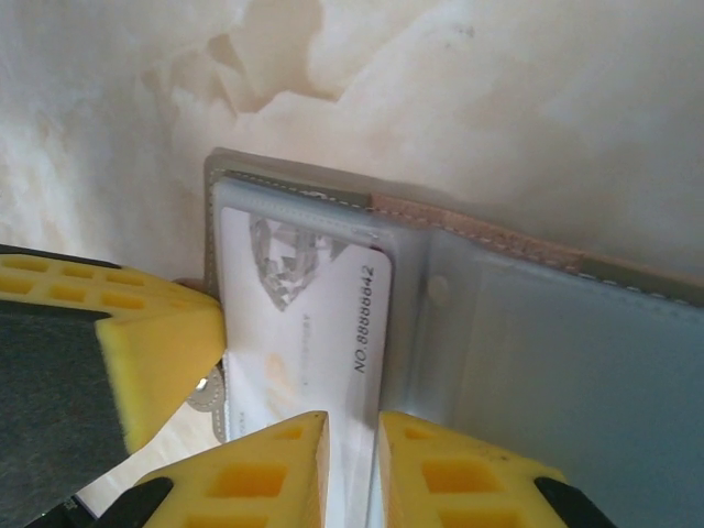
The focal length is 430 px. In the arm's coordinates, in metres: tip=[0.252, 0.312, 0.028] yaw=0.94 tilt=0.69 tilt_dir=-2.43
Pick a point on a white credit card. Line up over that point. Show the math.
White credit card: pixel (314, 319)
Where the gripper would land: (374, 416)
Gap right in the picture ~ -0.017 m
Gap up in the picture ~ 0.020 m
Picture right, in the arm's axes = (cos(yaw), sin(yaw)) = (cos(0.94), sin(0.94)) = (0.590, 0.808)
Picture up, in the arm's axes = (-sin(yaw), cos(yaw)) = (-0.808, 0.590)
Move = gap right * picture right + gap up * picture up = -0.017 * (0.590, 0.808) + 0.020 * (-0.808, 0.590) = (-0.026, -0.002) m
Target = tip + move = (0.252, 0.312) + (-0.026, -0.002) = (0.226, 0.310) m
Distance to move = sqrt((-0.026)**2 + (-0.002)**2) = 0.026 m
Lined up to begin with (within 0.02 m)? 0.026 >= 0.02, so no
